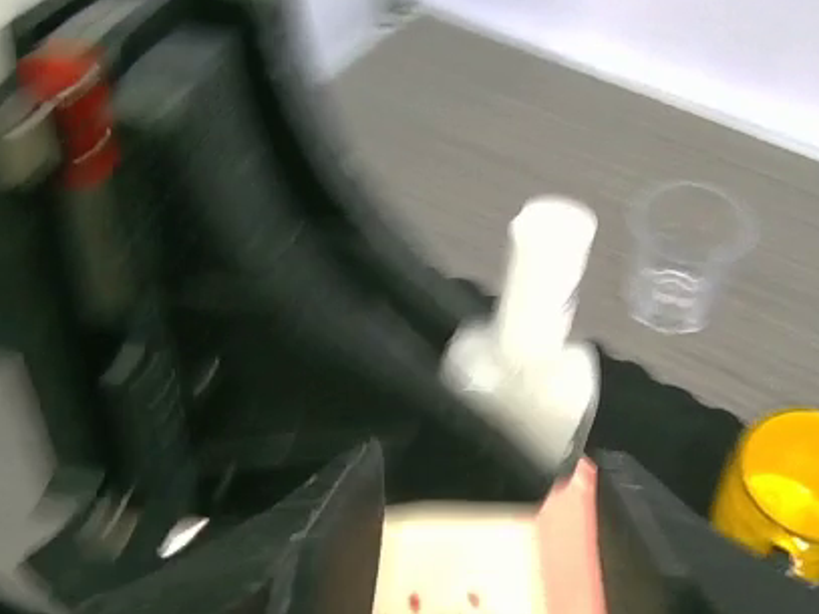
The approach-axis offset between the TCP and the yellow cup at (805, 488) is 0.193 m.
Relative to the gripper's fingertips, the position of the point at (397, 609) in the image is lower.
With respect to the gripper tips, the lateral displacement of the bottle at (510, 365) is 0.004 m to the right.
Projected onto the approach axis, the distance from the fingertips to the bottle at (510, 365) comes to 0.027 m.
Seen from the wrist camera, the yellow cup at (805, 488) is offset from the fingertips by 0.201 m to the right.
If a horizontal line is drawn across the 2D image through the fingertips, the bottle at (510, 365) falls above it.
